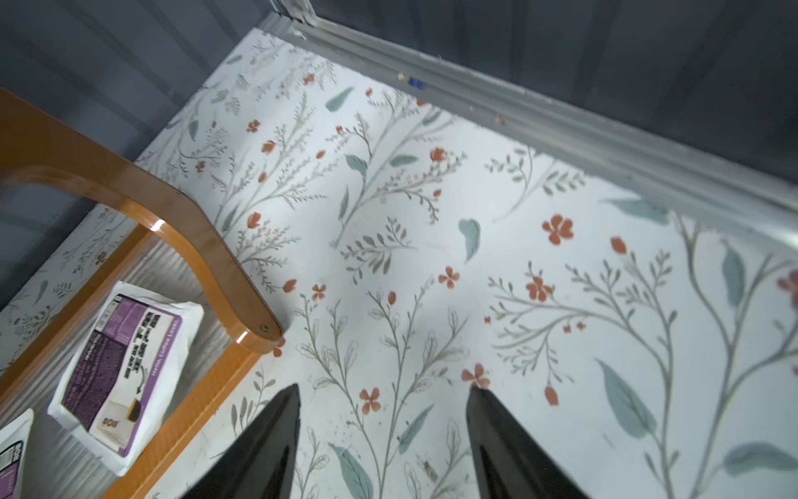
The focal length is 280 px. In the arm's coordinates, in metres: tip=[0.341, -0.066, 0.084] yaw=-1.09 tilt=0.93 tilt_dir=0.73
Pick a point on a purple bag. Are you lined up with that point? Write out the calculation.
Purple bag: at (125, 371)
Spot straight below the gripper: (429, 396)
Error right in the image ≈ -0.206 m
Error up in the image ≈ 0.009 m
Image right, in the arm's axes = (cos(yaw), sin(yaw)) = (cos(-1.09), sin(-1.09)) = (0.462, -0.887)
Image up, in the arm's axes = (-sin(yaw), cos(yaw)) = (0.887, 0.462)
Move = error right × image right + error up × image up = -0.206 × (0.462, -0.887) + 0.009 × (0.887, 0.462) = (-0.087, 0.187) m
New position = tip + move = (0.341, -0.066) + (-0.087, 0.187) = (0.254, 0.121) m
Distance to move = √((-0.087)² + 0.187²) = 0.206 m
Lined up (within 0.02 m)? 0.206 ≥ 0.02, so no
